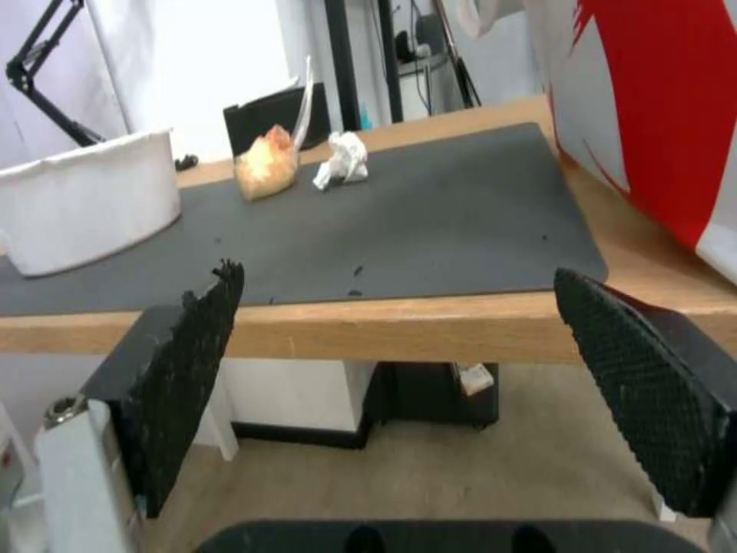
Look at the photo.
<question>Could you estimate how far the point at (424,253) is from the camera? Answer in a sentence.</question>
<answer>The depth is 0.272 m.</answer>
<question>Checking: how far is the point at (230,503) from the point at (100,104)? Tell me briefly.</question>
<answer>Roughly 0.977 m.</answer>
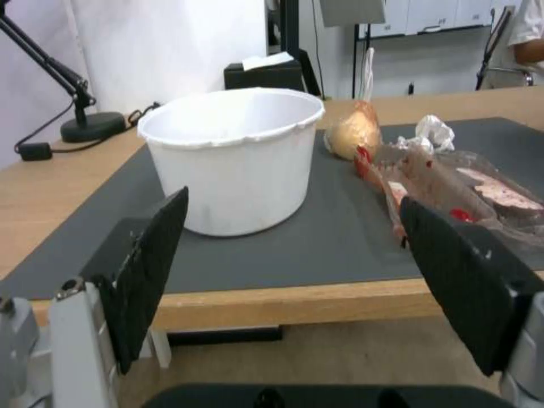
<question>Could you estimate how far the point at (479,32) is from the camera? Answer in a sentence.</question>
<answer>The depth is 2.737 m.</answer>
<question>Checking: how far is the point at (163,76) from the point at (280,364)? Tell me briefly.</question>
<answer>Roughly 0.905 m.</answer>
